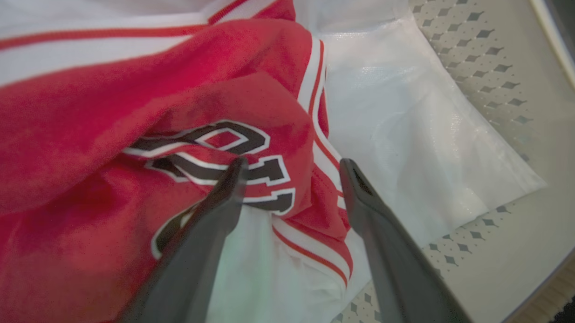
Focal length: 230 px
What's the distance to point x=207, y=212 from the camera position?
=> 7.2 cm.
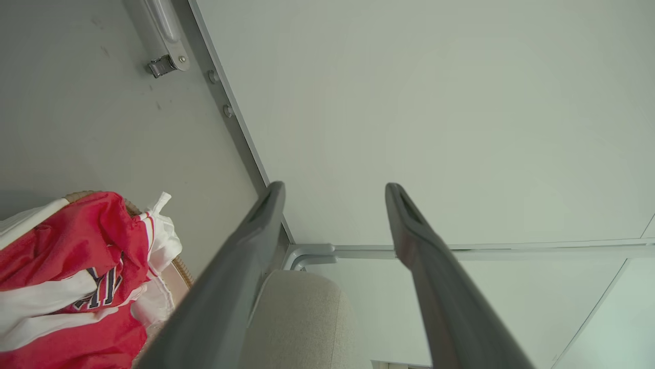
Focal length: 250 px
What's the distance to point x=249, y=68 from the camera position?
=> 63.1 cm.
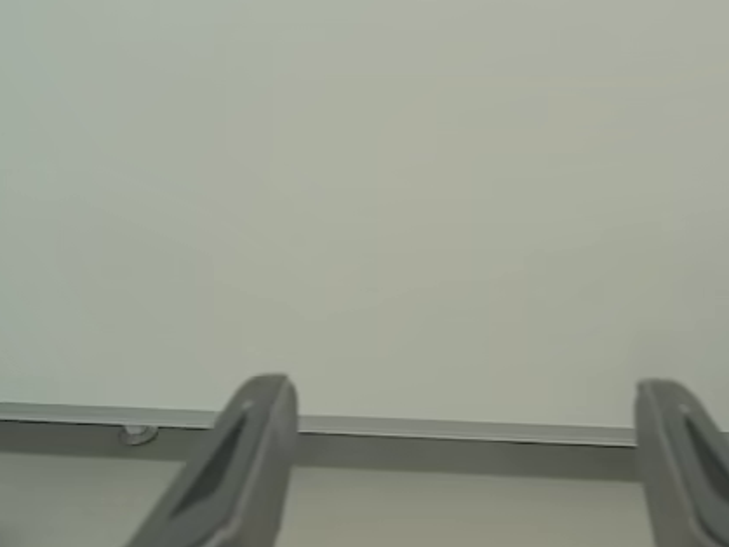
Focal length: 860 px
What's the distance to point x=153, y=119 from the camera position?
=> 66.2 cm.
